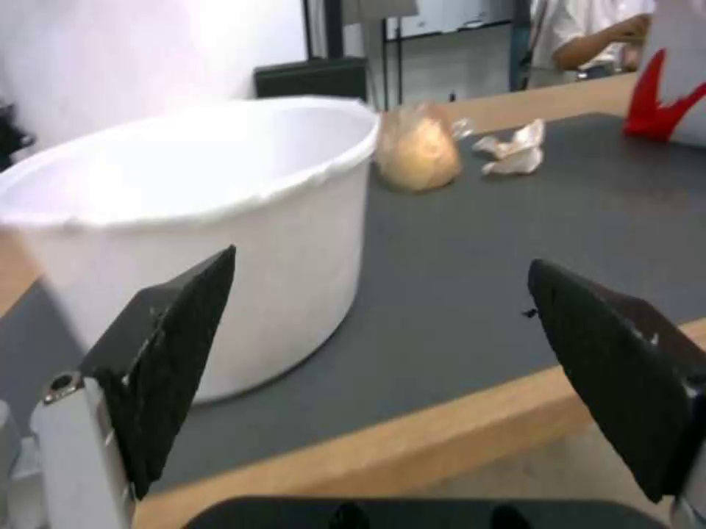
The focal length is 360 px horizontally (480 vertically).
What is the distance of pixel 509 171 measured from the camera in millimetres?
429

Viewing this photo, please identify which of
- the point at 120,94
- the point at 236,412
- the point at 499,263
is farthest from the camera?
the point at 120,94

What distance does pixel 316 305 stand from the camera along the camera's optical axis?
0.201 meters

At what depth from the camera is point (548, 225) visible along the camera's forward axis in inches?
12.80

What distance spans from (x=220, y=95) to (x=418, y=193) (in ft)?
1.641

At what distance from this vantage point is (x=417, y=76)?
2.974 m

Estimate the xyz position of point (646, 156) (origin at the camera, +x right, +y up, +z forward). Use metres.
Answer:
(0.365, 0.099, 0.436)

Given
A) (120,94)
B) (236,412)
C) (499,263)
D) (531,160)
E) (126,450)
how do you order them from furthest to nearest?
(120,94) → (531,160) → (499,263) → (236,412) → (126,450)

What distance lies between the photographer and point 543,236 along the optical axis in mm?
312

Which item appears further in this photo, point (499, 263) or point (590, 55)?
point (590, 55)

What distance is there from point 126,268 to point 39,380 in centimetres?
13.3

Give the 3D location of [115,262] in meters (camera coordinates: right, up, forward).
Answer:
(-0.099, 0.000, 0.149)

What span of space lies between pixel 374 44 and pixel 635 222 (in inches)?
105.16

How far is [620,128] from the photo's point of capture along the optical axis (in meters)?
0.535

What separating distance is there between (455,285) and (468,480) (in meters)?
0.112

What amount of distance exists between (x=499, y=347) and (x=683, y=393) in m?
0.149

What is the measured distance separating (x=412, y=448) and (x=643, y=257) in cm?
23.4

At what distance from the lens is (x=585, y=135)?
20.71 inches

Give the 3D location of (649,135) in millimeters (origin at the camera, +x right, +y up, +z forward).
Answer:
(408, 132, 484)

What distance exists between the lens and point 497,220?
1.117 feet

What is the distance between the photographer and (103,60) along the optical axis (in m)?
0.659

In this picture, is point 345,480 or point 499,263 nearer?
point 345,480

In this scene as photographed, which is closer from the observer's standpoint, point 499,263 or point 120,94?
point 499,263
